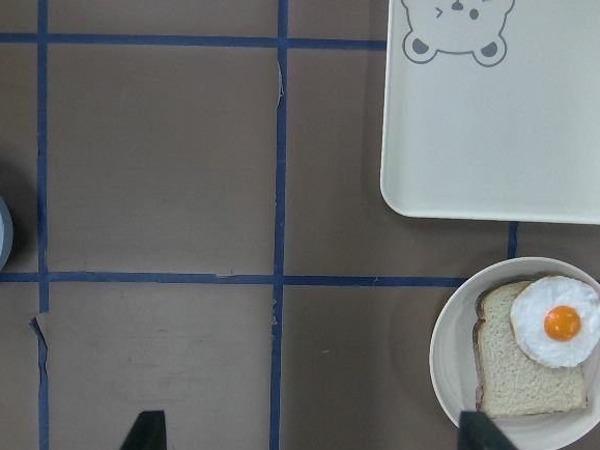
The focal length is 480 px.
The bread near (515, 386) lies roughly 40.2 cm from the fingertips.
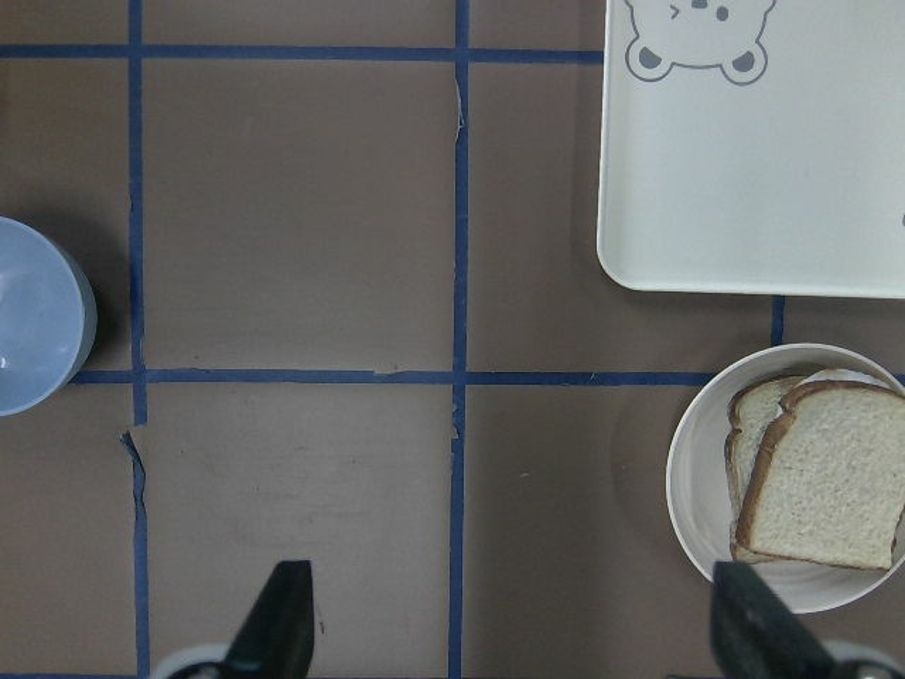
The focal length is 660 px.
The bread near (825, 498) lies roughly 40.0 cm from the fingertips.
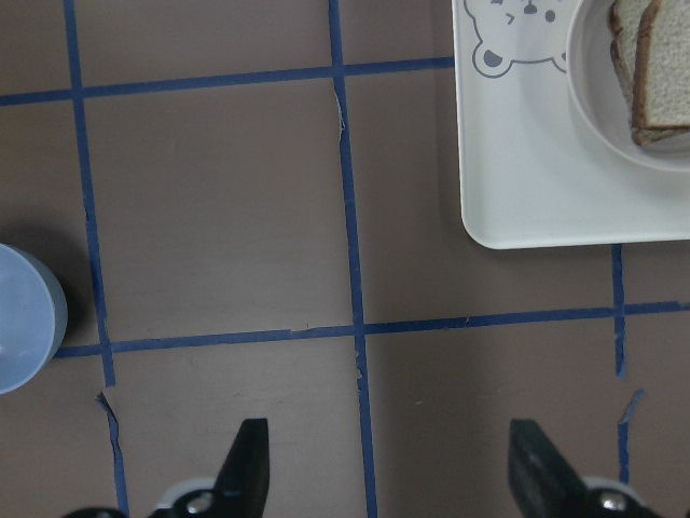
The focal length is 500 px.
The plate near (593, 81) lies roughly 42.0 cm from the fingertips.
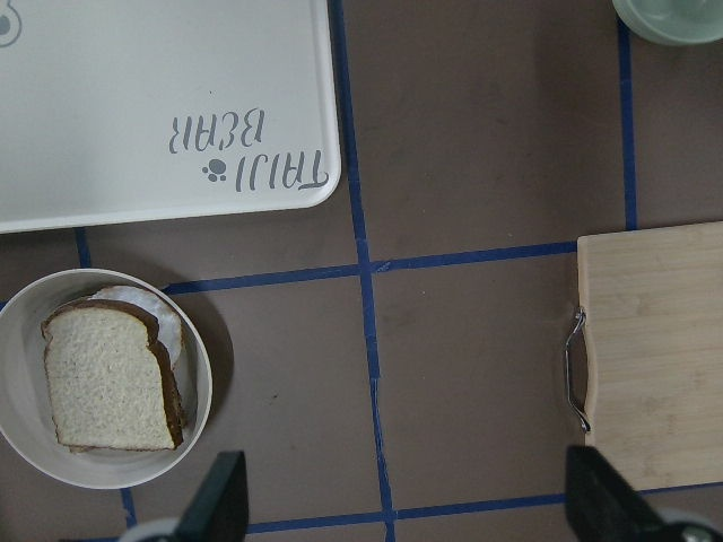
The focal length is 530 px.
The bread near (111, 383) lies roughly 35.7 cm from the fingertips.
